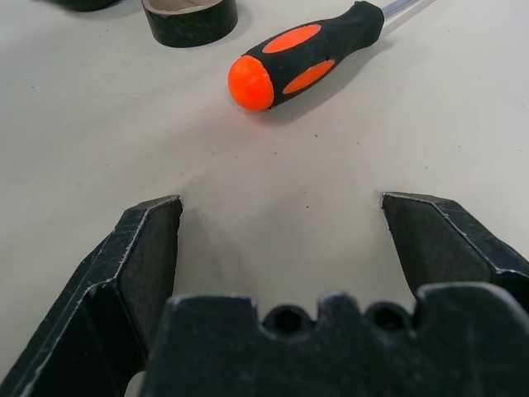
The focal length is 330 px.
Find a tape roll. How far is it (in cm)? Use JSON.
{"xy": [183, 24], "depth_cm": 16.2}
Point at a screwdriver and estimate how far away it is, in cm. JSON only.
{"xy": [289, 62], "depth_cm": 12.2}
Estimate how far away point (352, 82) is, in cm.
14.3
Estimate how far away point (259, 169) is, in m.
0.118
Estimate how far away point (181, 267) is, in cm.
9.9
